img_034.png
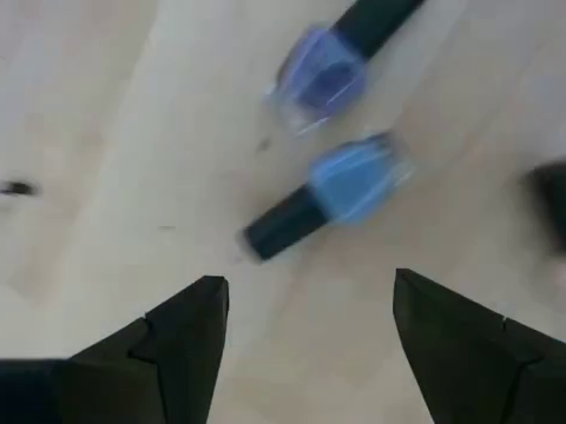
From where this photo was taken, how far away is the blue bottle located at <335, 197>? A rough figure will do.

It's roughly 0.13 m from the lens.

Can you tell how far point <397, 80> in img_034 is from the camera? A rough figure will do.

Depth: 0.14 m.

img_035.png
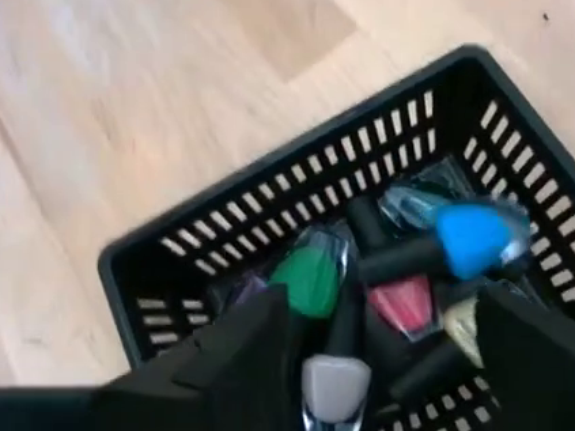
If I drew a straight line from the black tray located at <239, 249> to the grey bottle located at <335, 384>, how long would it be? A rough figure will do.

Approximately 0.06 m.

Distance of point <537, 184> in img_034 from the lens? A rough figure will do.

About 0.14 m.

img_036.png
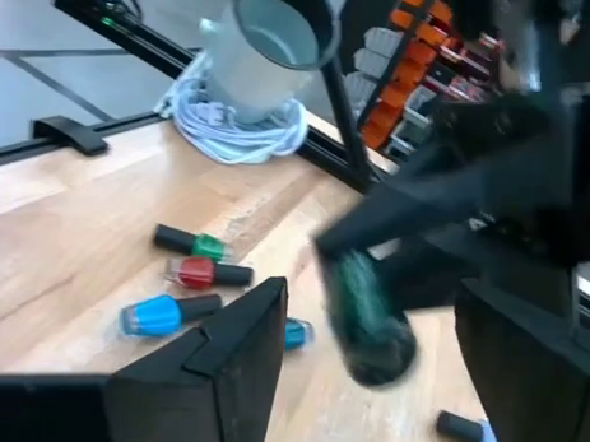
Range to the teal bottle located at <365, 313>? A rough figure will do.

Roughly 0.10 m.

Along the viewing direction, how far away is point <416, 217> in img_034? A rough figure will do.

Roughly 0.15 m from the viewpoint.

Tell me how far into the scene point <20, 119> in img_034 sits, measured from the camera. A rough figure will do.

Its depth is about 0.15 m.

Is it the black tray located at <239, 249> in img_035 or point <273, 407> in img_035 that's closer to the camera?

The closer one is point <273, 407> in img_035.

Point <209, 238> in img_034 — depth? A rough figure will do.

Looks like 0.16 m.

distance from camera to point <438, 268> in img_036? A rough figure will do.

That's 0.13 m.

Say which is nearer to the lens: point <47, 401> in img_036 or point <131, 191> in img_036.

The closer one is point <47, 401> in img_036.

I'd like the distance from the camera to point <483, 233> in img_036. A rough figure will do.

I'd estimate 0.14 m.

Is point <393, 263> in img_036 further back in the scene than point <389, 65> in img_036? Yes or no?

No.

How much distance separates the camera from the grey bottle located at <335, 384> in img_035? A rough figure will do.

0.16 m.

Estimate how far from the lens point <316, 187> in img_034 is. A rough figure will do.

The camera is 0.14 m from point <316, 187> in img_034.

